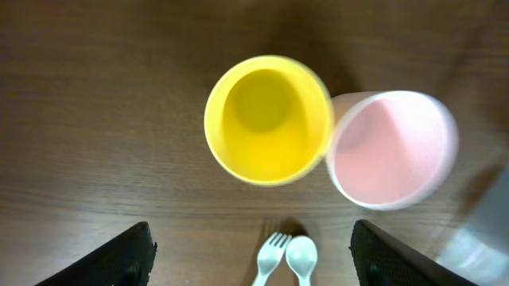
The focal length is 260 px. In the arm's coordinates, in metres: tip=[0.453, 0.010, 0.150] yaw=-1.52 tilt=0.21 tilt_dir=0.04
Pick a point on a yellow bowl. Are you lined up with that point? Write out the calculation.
Yellow bowl: at (269, 115)
Where the gripper would land: (254, 161)
Gap right in the image ≈ 0.012 m
Gap up in the image ≈ 0.023 m
Image right, in the arm's axes = (cos(yaw), sin(yaw)) = (cos(-1.52), sin(-1.52)) = (0.051, -0.999)
Image up, in the arm's axes = (-sin(yaw), cos(yaw)) = (0.999, 0.051)
Move = gap right · image right + gap up · image up = 0.012 · (0.051, -0.999) + 0.023 · (0.999, 0.051) = (0.024, -0.011) m
New position = tip + move = (0.453, 0.010) + (0.024, -0.011) = (0.477, -0.001) m
Distance to move = √(0.024² + (-0.011)²) = 0.026 m
Lined up (within 0.02 m)? 0.026 ≥ 0.02, so no
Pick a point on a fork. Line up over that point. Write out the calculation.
Fork: at (271, 253)
Where the gripper would land: (254, 161)
Gap right in the image ≈ 0.019 m
Gap up in the image ≈ -0.124 m
Image right, in the arm's axes = (cos(yaw), sin(yaw)) = (cos(-1.52), sin(-1.52)) = (0.051, -0.999)
Image up, in the arm's axes = (-sin(yaw), cos(yaw)) = (0.999, 0.051)
Move = gap right · image right + gap up · image up = 0.019 · (0.051, -0.999) + (-0.124) · (0.999, 0.051) = (-0.123, -0.025) m
New position = tip + move = (0.453, 0.010) + (-0.123, -0.025) = (0.330, -0.015) m
Distance to move = √((-0.123)² + (-0.025)²) = 0.126 m
Already lined up (within 0.02 m)? 0.126 ≥ 0.02, so no
